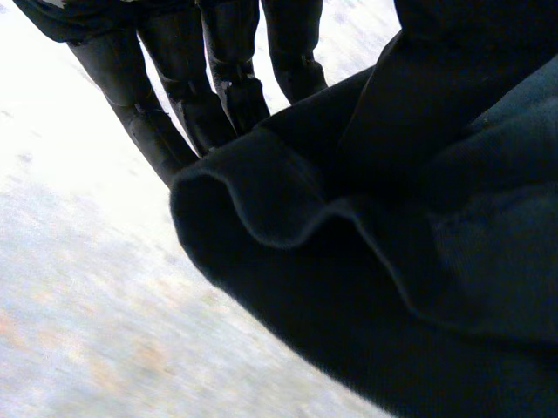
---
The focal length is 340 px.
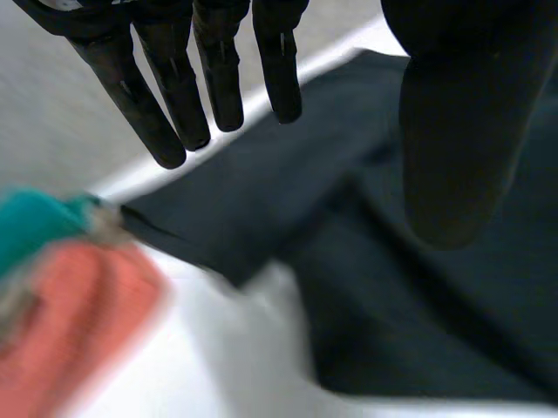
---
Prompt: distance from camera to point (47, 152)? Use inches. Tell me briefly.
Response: Around 22.0 in.

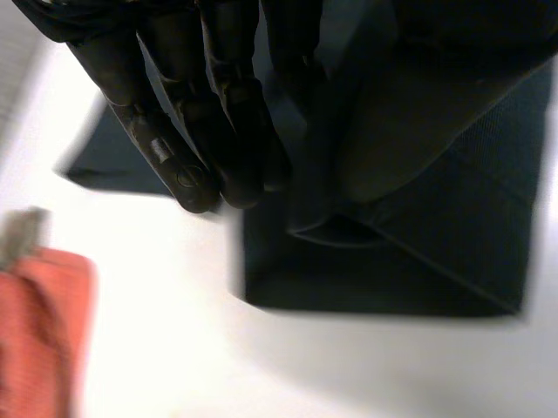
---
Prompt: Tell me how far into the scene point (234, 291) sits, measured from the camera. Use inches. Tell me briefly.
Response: 9.6 in from the camera.

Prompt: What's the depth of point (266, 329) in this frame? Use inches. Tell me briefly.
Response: Close to 8.9 in.

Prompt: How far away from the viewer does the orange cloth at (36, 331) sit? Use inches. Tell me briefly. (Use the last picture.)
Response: It's roughly 11.9 in from the lens.

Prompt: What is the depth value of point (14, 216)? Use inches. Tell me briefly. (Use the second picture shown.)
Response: Estimated at 12.1 in.

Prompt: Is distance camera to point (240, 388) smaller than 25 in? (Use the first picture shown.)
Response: yep

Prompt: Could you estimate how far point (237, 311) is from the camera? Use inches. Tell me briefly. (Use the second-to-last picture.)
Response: Roughly 10.4 in.

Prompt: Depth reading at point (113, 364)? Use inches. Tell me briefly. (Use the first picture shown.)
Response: The depth is 17.4 in.

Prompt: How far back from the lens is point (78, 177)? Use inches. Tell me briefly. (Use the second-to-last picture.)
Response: Depth: 23.5 in.

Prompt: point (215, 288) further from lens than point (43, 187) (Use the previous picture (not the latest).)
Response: nope

